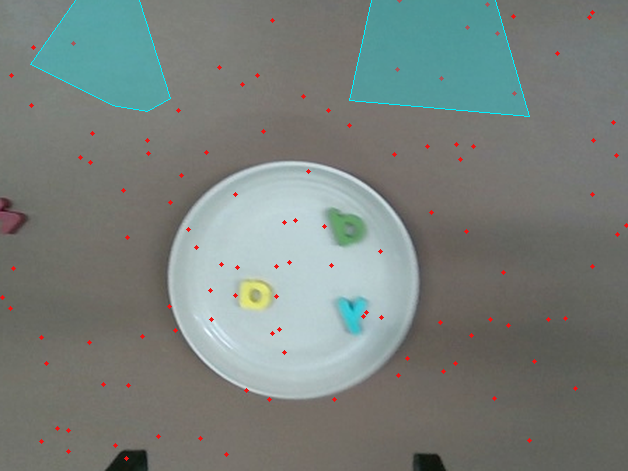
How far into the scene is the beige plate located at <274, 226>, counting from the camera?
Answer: 44.5 cm
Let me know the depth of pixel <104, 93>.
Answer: 42.9 cm
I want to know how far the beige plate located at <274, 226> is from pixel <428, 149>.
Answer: 13.8 cm
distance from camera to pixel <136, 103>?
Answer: 43.0 cm
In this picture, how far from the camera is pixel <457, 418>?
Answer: 48.4 cm
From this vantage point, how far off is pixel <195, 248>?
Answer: 43.8 cm
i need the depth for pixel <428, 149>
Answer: 43.6 cm
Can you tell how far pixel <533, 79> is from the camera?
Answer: 42.4 cm
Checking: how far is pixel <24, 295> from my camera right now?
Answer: 46.3 cm
